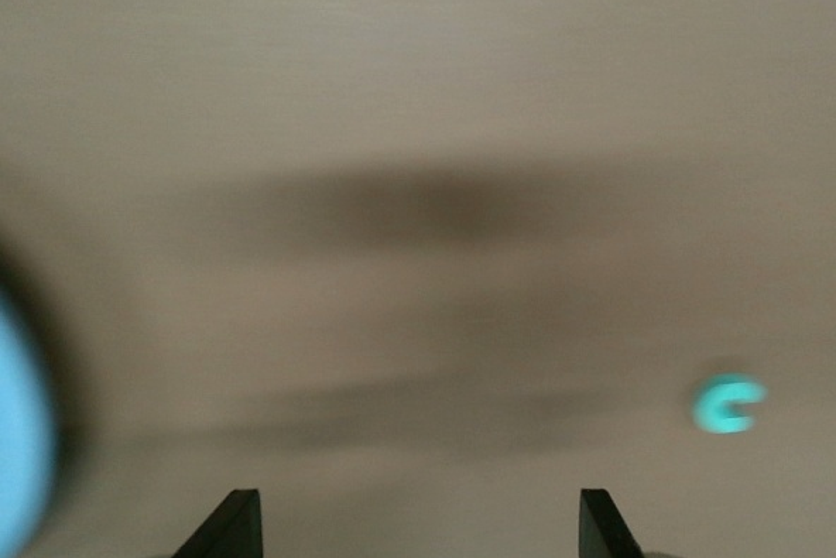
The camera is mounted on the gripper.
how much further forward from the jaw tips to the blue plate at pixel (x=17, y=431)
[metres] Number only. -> 0.031
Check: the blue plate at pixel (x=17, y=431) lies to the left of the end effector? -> Yes.
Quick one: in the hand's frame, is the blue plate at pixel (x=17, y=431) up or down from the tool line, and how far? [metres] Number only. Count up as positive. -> +0.010
